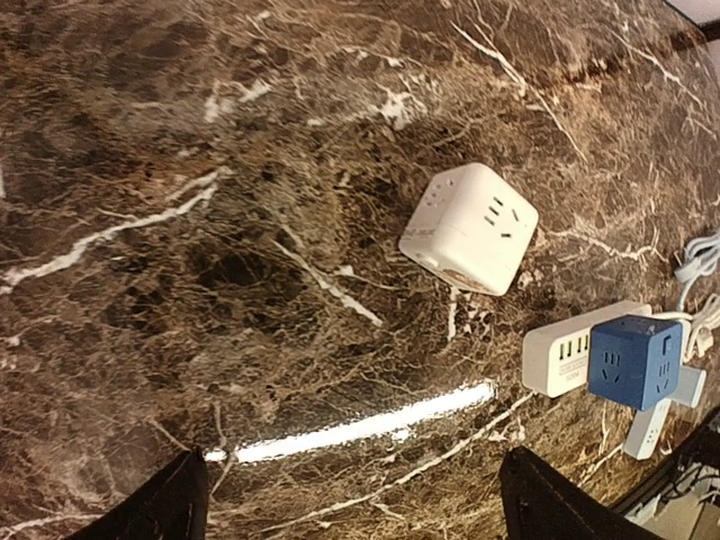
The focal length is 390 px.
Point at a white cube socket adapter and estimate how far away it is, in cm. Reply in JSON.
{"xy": [470, 227], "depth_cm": 19.4}
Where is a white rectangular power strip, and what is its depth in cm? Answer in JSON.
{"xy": [556, 349], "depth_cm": 25.6}
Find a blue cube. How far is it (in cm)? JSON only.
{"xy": [636, 354], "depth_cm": 22.1}
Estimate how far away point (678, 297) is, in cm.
36.7
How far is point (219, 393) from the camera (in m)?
0.218
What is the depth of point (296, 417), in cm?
23.3
